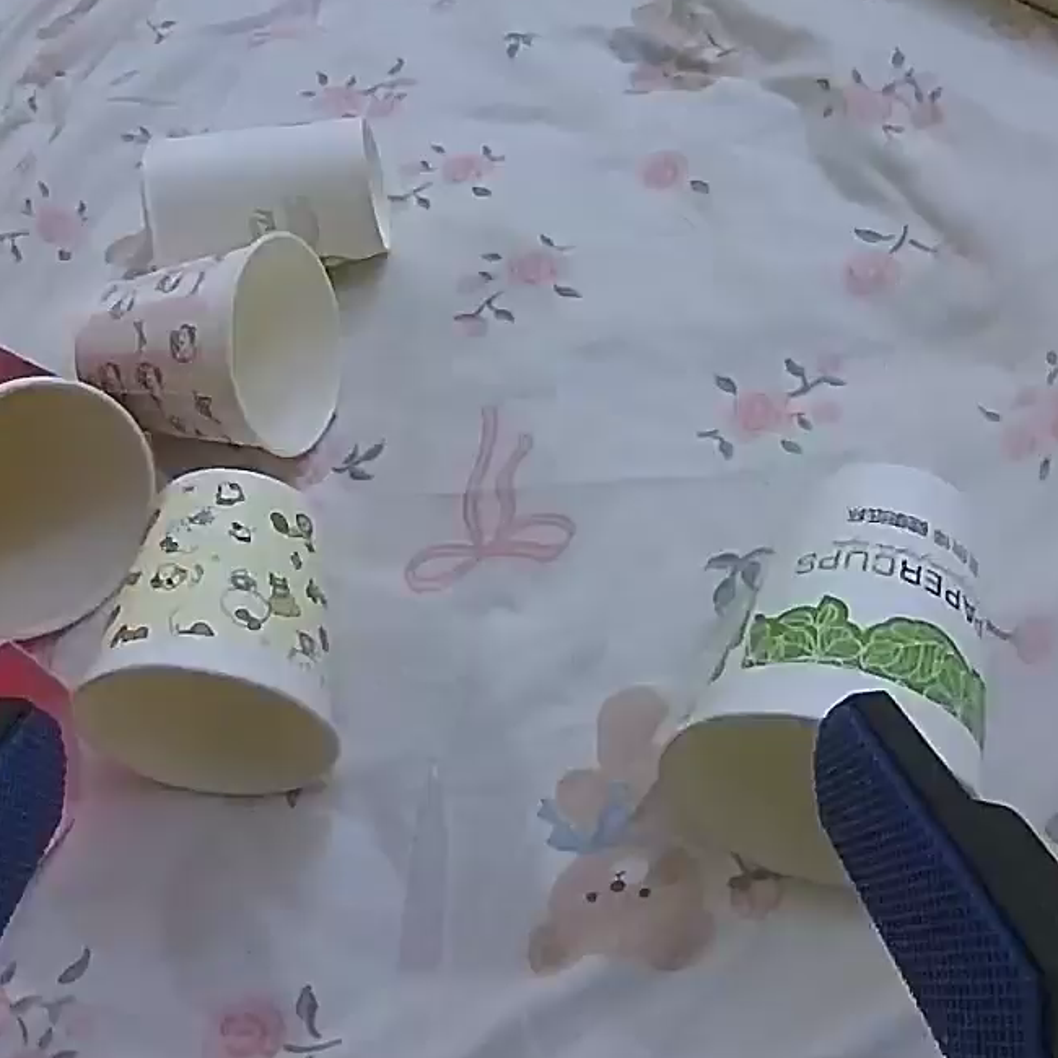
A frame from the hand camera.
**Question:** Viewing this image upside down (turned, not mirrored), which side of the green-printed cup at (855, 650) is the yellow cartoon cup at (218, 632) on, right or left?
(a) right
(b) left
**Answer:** (a)

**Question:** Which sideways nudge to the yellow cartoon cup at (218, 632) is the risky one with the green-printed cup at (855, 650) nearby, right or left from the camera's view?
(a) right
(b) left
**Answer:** (a)

